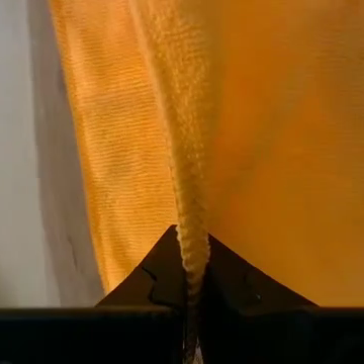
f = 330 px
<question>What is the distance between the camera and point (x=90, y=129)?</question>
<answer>15.9 centimeters.</answer>
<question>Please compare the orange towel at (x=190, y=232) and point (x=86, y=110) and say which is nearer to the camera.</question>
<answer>The orange towel at (x=190, y=232).</answer>
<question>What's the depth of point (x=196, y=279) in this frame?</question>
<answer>7.8 centimeters.</answer>
